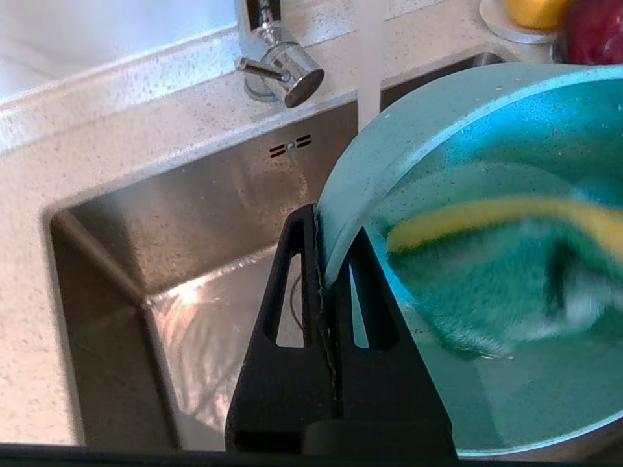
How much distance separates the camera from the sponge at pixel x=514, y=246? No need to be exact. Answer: 16 cm.
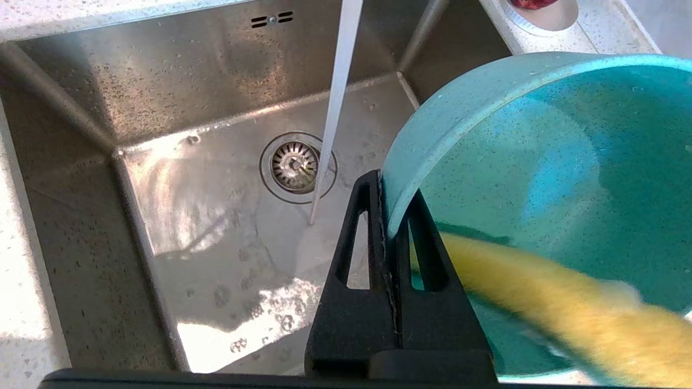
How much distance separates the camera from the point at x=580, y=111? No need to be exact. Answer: 14 cm.
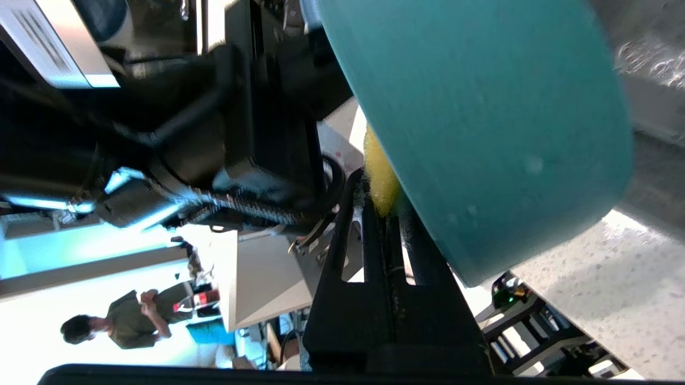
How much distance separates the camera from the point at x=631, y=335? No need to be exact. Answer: 24 cm.
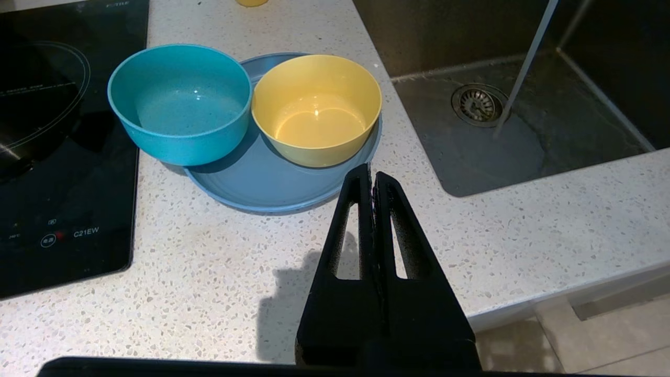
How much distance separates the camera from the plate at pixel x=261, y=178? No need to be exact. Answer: 32 cm.
